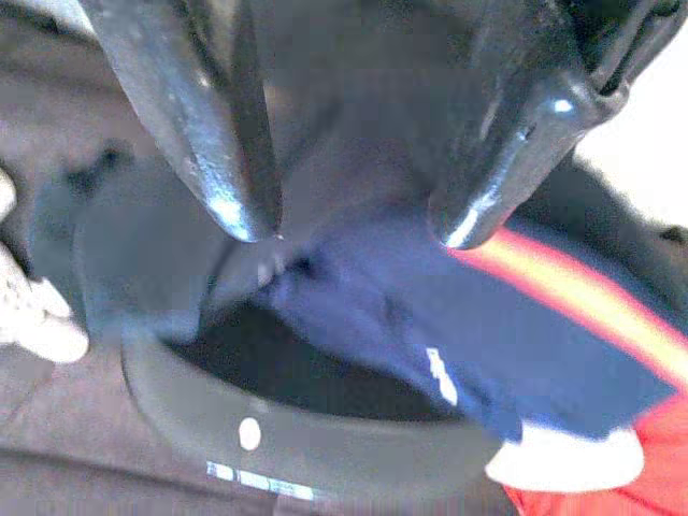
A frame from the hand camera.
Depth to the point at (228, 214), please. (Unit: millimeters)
83 millimeters
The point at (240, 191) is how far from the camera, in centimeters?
7.6 centimeters
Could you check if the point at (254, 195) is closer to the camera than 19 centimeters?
yes
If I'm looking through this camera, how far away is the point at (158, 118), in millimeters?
60 millimeters
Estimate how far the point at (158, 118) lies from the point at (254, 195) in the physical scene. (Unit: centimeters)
2.3 centimeters
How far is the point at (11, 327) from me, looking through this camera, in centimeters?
73.1 centimeters
